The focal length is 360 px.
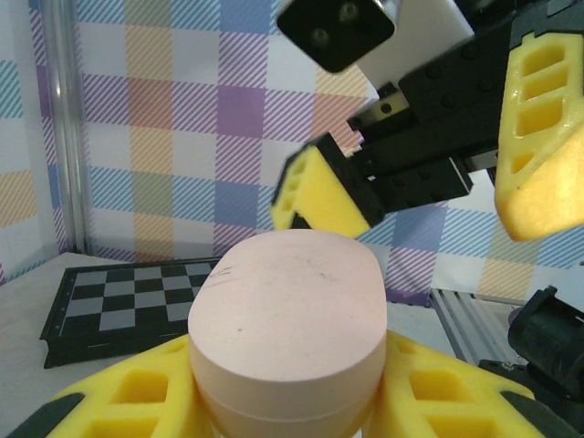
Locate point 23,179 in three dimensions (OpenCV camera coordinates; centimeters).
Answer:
(-46.5, -7.2, 62.5)

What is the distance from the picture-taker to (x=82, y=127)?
702 mm

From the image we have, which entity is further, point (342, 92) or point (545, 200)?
point (342, 92)

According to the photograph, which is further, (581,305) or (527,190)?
(581,305)

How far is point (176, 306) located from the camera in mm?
486

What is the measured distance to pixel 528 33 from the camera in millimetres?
115

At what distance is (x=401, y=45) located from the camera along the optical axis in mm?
159

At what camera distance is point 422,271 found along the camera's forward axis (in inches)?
27.13

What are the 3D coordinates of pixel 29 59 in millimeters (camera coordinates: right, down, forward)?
(-441, -275, 608)

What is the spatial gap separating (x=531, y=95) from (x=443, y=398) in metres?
0.09

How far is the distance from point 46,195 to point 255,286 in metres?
0.76

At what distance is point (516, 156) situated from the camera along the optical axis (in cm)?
9.3

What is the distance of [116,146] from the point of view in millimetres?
706

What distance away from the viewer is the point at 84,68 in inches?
26.32

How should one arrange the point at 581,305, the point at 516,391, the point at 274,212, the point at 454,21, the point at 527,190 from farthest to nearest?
1. the point at 581,305
2. the point at 274,212
3. the point at 454,21
4. the point at 527,190
5. the point at 516,391

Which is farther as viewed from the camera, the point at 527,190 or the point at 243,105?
the point at 243,105

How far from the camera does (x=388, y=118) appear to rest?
0.19m

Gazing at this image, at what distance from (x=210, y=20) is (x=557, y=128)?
0.65m

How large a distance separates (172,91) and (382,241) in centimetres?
48.4

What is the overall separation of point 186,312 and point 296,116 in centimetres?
38.3

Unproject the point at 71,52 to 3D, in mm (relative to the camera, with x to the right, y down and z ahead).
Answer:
(-397, -309, 653)

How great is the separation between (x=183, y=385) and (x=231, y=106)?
0.64m

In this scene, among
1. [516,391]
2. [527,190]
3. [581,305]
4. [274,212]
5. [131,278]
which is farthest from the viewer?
[131,278]
